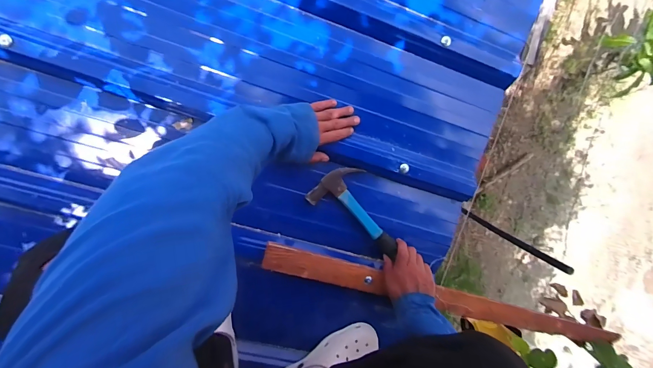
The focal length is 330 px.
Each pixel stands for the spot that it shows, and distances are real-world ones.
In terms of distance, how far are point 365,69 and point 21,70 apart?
61.1cm

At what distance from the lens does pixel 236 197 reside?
37.2cm

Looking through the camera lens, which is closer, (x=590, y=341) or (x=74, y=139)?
(x=74, y=139)

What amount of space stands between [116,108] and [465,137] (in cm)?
71.5

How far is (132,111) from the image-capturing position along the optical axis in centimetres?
60.7

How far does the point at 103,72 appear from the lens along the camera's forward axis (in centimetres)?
57.7

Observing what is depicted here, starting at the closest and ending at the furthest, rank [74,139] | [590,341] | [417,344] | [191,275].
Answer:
[191,275] → [417,344] → [74,139] → [590,341]

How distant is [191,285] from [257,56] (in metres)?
0.485

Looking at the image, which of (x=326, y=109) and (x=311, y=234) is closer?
(x=326, y=109)

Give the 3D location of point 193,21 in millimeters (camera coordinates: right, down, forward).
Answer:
(-238, -291, 592)

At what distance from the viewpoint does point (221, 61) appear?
612mm

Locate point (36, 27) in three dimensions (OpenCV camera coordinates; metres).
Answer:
(-0.488, -0.263, 0.555)

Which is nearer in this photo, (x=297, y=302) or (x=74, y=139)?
(x=74, y=139)

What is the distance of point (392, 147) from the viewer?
2.245 feet

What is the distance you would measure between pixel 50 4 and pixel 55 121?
193 millimetres

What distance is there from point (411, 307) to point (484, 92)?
0.473m

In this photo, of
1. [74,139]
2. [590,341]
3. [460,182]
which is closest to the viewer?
[74,139]

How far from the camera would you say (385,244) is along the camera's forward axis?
2.268 ft

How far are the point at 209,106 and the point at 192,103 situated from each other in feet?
0.101

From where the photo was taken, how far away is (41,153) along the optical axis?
1.979 ft

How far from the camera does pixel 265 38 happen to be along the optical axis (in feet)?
2.005

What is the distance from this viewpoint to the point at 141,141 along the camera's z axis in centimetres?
62.5

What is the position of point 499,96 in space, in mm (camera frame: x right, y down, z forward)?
(372, -187, 710)
